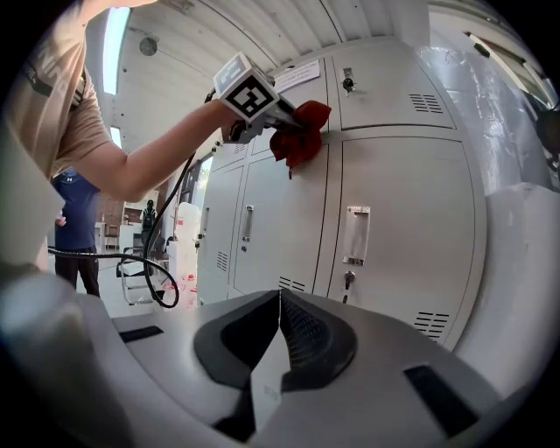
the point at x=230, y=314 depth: 0.07 m
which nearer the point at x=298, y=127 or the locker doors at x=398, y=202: the locker doors at x=398, y=202
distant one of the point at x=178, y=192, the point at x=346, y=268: the point at x=178, y=192
